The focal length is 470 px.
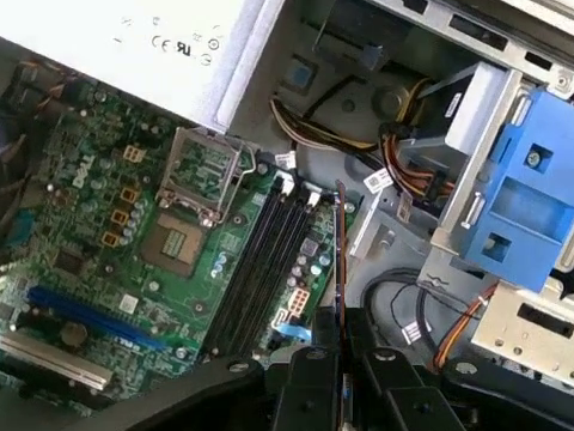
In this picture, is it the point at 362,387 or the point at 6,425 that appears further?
the point at 6,425

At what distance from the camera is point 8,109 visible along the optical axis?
0.275 meters

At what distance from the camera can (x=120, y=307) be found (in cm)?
37.6

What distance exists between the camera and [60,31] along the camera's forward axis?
0.211m

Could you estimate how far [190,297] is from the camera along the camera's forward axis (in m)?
0.374

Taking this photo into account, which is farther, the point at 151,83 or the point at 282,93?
the point at 282,93

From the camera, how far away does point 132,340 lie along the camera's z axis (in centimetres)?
36.9

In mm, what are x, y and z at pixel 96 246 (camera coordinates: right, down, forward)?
(-146, 23, 370)

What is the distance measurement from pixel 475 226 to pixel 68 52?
0.653 ft

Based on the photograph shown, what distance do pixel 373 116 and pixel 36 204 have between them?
0.267 meters

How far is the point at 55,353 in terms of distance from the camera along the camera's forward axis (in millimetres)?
374

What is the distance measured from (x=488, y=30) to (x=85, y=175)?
29.6cm

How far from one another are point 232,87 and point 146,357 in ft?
0.835

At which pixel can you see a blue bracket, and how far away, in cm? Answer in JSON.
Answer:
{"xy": [533, 189], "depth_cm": 20.6}

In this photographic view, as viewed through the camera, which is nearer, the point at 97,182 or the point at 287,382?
the point at 287,382

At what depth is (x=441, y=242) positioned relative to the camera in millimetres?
217

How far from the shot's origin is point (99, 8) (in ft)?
0.685

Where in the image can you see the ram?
(339,248)

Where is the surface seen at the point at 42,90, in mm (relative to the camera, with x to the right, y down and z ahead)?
(-161, -82, 313)
